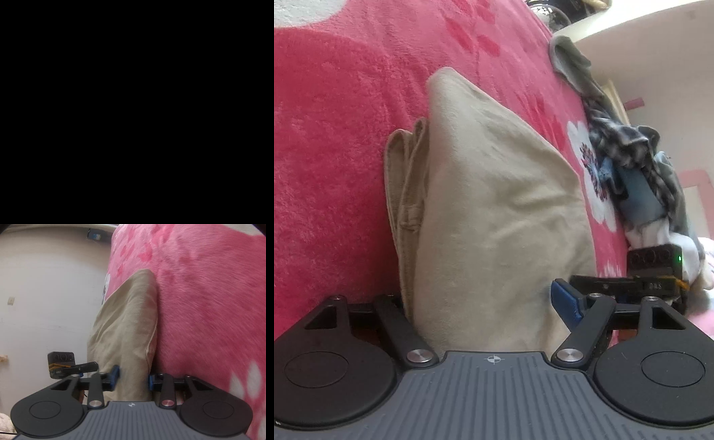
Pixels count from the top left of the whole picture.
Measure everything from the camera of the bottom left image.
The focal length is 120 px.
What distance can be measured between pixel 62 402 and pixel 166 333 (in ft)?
0.33

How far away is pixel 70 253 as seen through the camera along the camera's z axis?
106.2 centimetres

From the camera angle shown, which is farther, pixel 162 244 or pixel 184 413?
pixel 162 244

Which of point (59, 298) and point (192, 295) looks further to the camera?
point (59, 298)

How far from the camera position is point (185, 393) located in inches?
2.76

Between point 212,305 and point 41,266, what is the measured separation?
1.55m

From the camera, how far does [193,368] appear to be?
8.4cm

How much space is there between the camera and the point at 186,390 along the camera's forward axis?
70mm

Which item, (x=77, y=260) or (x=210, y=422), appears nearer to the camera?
(x=210, y=422)

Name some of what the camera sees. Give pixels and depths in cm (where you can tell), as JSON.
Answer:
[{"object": "beige garment", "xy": [128, 326]}, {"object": "pale wall", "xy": [41, 290], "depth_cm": 93.5}]

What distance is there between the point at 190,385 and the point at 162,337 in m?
0.06

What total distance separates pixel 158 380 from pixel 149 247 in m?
0.20

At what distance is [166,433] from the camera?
35 millimetres

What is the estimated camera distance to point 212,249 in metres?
0.06

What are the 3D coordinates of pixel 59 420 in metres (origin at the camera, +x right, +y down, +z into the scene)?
(-0.031, 0.035, 0.036)

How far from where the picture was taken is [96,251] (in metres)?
1.20

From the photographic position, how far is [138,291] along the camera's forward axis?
0.12 m

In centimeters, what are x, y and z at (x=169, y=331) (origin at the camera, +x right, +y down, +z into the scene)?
(3.4, -0.6, 11.0)
